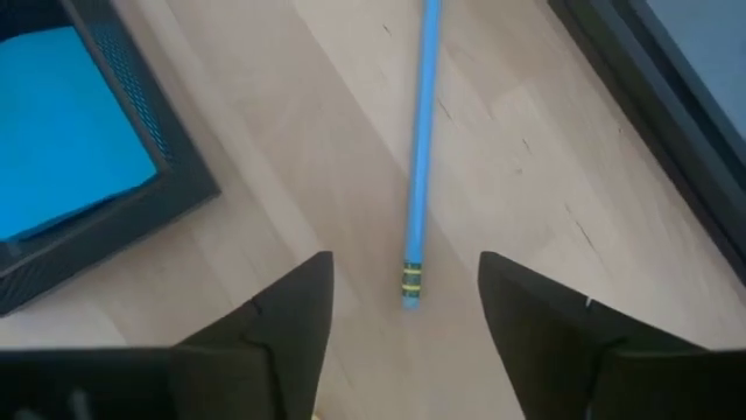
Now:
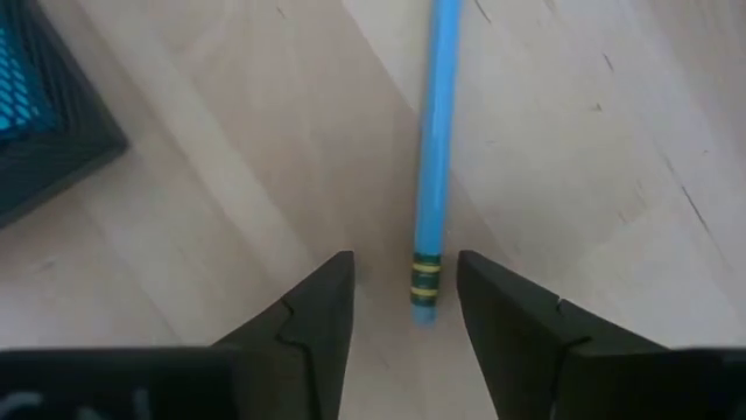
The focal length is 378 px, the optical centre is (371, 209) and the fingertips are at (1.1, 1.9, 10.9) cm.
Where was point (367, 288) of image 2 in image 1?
[373, 286]
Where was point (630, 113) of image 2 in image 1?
[539, 175]
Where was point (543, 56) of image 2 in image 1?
[485, 141]
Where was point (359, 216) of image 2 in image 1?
[368, 239]
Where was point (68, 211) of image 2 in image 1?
[179, 234]
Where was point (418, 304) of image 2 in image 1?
[406, 296]
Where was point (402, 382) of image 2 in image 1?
[394, 352]
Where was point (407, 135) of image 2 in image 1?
[401, 190]
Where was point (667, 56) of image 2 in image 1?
[560, 143]
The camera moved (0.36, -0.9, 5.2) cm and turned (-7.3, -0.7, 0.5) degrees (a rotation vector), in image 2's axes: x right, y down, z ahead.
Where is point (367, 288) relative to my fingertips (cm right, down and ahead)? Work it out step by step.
Same point in image 1: (373, 286)
Lens distortion: small
Corrected for the turn = (373, 286) rotated by (7.3, 0.7, -0.5) degrees = (378, 237)
Shift in y = 237 - 288 = -51 px
Pixels from centre = 237 - 209 = 28 px
Depth = (focal length × move down - pixels from centre × move ahead) / shift = (378 × (-0.9) - 28 × 5.2) / (-51) = (-340.2 - 145.6) / (-51) = -485.8 / (-51) = 9.5 cm
Right of the camera = (x - centre x) × depth / focal length = (367 - 371) × 9.5 / 378 = -0.1 cm
Down from the camera = (y - centre y) × depth / focal length = (288 - 209) × 9.5 / 378 = 2.0 cm
From the fingertips = (right, down, depth) - fingertips = (-0.1, 2.0, 9.5) - (1.1, 1.9, 10.9) = (-1.2, 0.1, -1.4) cm
Would closing now pinch that exact spot? yes
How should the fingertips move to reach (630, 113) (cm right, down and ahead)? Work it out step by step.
Same point in image 1: (539, 175)
Lens distortion: small
Corrected for the turn = (539, 175) rotated by (7.3, 0.7, -0.5) degrees = (548, 124)
Shift in x = 548 - 630 = -82 px
Pixels from centre = 548 - 371 = 177 px
Depth = (focal length × move right - pixels from centre × move ahead) / shift = (378 × 0.36 - 177 × 5.2) / (-82) = (136.08 - 920.4) / (-82) = -784.32 / (-82) = 9.6 cm
Right of the camera = (x - centre x) × depth / focal length = (630 - 371) × 9.6 / 378 = 6.6 cm
Down from the camera = (y - centre y) × depth / focal length = (113 - 209) × 9.6 / 378 = -2.4 cm
From the fingertips = (right, down, depth) - fingertips = (6.6, -2.4, 9.6) - (1.1, 1.9, 10.9) = (5.5, -4.3, -1.3) cm
Would closing now pinch that exact spot? no
